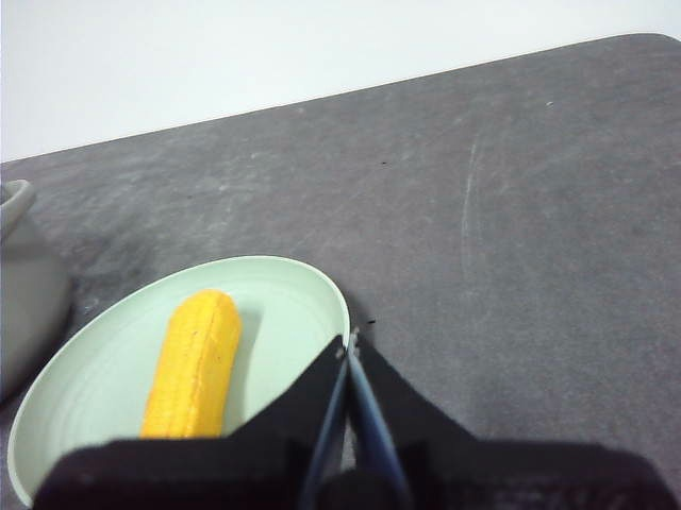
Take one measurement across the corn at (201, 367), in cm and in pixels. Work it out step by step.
Real size ≈ 4.2 cm
Edge pixels: (158, 359), (231, 374)
Size in the image = √((231 − 158)² + (374 − 359)²) = 75 px
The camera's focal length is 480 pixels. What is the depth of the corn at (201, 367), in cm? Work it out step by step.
Distance from the camera = focal length × real size ÷ size in the image = 480 × 4.2 ÷ 75 = 26.9 cm
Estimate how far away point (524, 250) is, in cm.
33.7
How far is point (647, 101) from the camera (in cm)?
48.4
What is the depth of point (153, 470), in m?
0.053
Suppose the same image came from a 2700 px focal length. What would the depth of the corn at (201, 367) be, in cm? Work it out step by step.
Distance from the camera = focal length × real size ÷ size in the image = 2700 × 4.2 ÷ 75 = 151.2 cm
